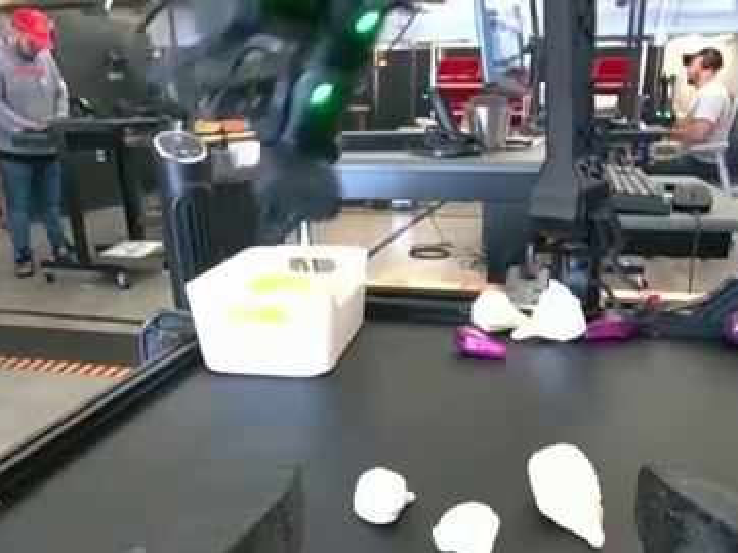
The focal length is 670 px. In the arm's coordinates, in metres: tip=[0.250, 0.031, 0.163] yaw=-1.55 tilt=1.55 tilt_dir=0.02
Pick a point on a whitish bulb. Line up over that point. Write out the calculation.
Whitish bulb: pixel (464, 533)
Going straight down, the gripper lands: below the picture
Offset right in the picture ≈ 0.017 m
Offset up in the picture ≈ 0.213 m
Picture right, in the arm's axes = (cos(yaw), sin(yaw)) = (cos(-1.55), sin(-1.55)) = (0.021, -1.000)
Picture up, in the arm's axes = (-sin(yaw), cos(yaw)) = (1.000, 0.021)
Move = offset right × picture right + offset up × picture up = 0.017 × (0.021, -1.000) + 0.213 × (1.000, 0.021) = (0.213, -0.013) m
New position = tip + move = (0.250, 0.031) + (0.213, -0.013) = (0.463, 0.018) m
Distance to move = √(0.213² + (-0.013)²) = 0.213 m
Lined up before moving (within 0.02 m)? 0.213 ≥ 0.02, so no
